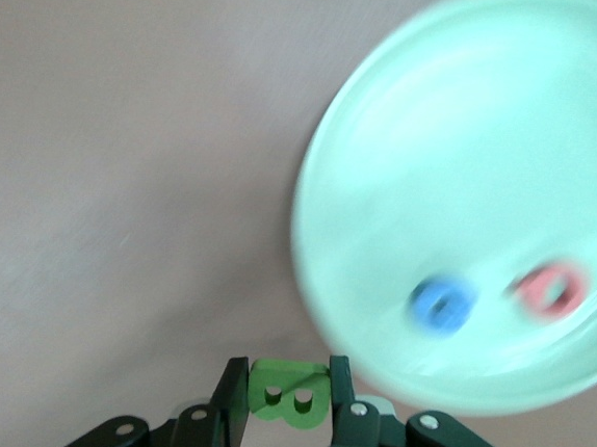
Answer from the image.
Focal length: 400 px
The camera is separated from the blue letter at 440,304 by 206 millimeters.
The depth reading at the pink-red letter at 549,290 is 206 millimeters.
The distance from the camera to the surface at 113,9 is 185 millimeters.
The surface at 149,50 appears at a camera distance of 188 millimeters.
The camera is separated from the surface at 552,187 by 197 millimeters.
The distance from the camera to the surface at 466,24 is 169 millimeters.
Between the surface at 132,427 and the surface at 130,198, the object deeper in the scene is the surface at 130,198.
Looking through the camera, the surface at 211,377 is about 228 millimeters away.
